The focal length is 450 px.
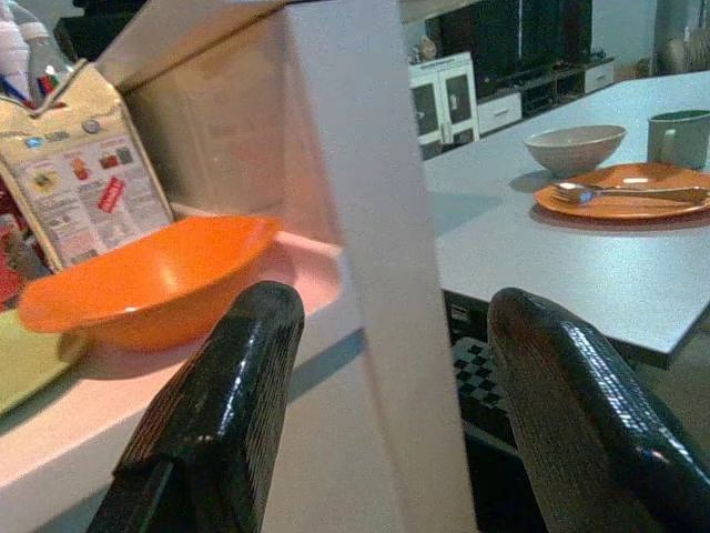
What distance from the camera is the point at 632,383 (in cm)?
6.5

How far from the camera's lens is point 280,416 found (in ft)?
0.275

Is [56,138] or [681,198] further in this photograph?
[681,198]

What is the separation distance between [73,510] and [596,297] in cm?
44.8

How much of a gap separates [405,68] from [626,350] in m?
0.291

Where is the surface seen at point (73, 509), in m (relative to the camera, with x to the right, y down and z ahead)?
(-0.165, 0.141, 0.260)

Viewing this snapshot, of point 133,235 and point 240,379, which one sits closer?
point 240,379

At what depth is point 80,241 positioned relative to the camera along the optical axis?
52.1 cm

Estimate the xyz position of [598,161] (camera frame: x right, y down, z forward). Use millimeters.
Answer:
(394, -170, 743)

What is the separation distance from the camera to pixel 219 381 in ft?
0.215

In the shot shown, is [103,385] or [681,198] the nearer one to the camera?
[103,385]

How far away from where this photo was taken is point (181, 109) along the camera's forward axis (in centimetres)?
47.4

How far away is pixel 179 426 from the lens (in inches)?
2.36

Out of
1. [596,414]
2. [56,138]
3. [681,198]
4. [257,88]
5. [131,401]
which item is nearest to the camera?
[596,414]

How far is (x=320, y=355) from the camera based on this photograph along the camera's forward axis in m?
0.356

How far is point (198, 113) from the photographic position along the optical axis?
0.445m

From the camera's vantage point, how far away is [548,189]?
70.8 cm

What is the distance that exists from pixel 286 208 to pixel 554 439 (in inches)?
13.17

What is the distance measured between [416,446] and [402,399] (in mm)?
67

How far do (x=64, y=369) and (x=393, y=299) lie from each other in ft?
0.826

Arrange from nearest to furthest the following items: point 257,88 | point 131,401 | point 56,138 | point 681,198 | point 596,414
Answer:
point 596,414, point 131,401, point 257,88, point 56,138, point 681,198

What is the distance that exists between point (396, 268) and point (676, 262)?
12.25 inches

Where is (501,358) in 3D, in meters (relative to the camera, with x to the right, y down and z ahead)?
(0.031, 0.020, 0.097)
